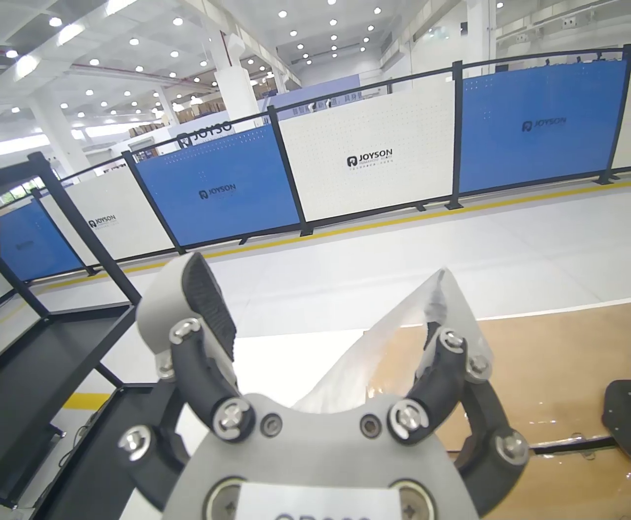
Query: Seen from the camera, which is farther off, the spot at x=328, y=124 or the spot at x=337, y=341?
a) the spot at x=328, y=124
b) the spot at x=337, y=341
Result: a
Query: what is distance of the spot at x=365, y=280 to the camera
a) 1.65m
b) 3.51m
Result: a
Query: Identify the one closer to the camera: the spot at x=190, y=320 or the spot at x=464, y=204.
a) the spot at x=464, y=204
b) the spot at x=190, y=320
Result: b
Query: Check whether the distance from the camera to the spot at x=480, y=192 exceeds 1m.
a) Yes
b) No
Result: a
